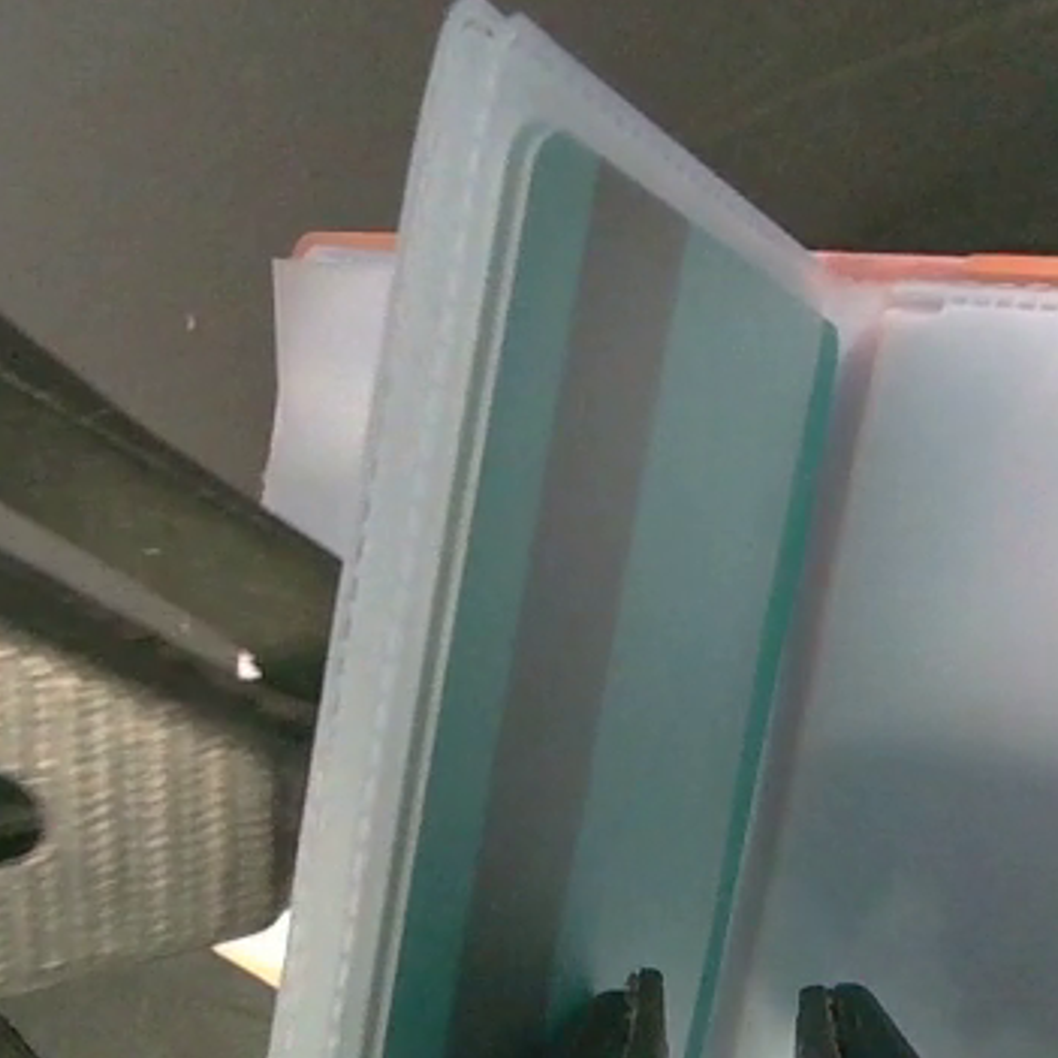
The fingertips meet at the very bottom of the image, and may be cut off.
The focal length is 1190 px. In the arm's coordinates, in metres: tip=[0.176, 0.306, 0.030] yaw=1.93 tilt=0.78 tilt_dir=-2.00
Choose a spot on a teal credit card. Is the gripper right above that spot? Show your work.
Teal credit card: at (664, 381)
Going straight down, the gripper lands at: (730, 1050)
Gap right in the picture ~ 0.008 m (as if seen from straight overhead; perspective puts the point's pixel left of the landing spot)
Gap up in the picture ~ 0.049 m
Picture right, in the arm's axes = (cos(yaw), sin(yaw)) = (cos(1.93), sin(1.93)) = (-0.352, 0.936)
Picture up, in the arm's axes = (-sin(yaw), cos(yaw)) = (-0.936, -0.352)
Move = gap right * picture right + gap up * picture up = 0.008 * (-0.352, 0.936) + 0.049 * (-0.936, -0.352) = (-0.049, -0.010) m
Goal = tip + move = (0.176, 0.306) + (-0.049, -0.010) = (0.127, 0.296) m
Distance to move = sqrt((-0.049)**2 + (-0.010)**2) = 0.050 m
Lined up (within 0.02 m)? 0.050 >= 0.02, so no
